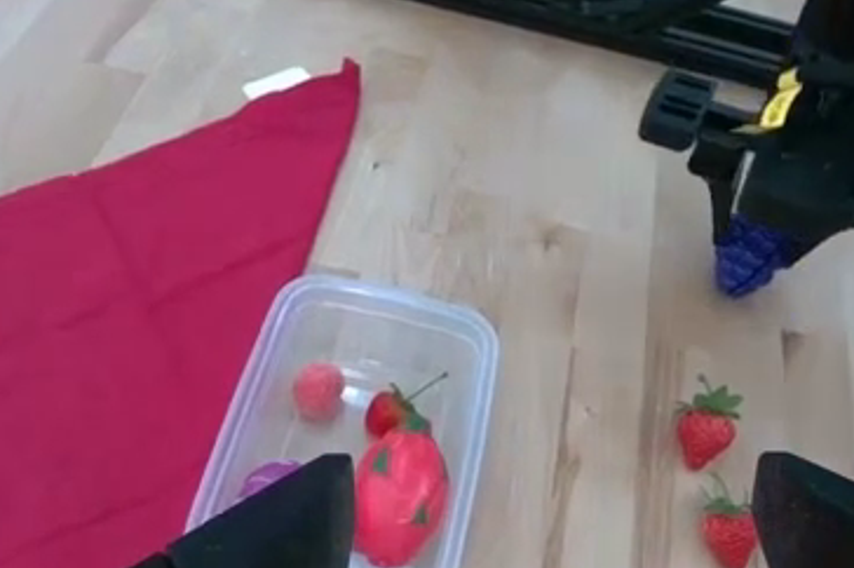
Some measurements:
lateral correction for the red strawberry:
0.067 m left
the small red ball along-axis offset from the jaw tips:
0.281 m
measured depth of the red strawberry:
0.400 m
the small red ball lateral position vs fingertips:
0.107 m left
